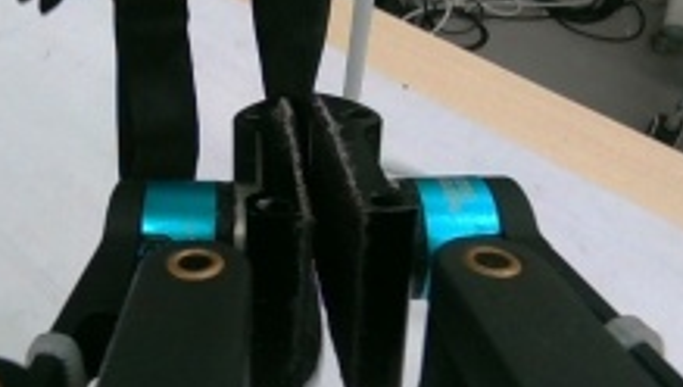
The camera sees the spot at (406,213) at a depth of eight centimetres.
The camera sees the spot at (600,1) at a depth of one hundred sixty centimetres.
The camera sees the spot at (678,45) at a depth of one hundred fifty centimetres.
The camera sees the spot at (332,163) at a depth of ten centimetres.
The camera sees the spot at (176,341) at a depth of six centimetres.
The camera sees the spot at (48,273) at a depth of twenty-eight centimetres.
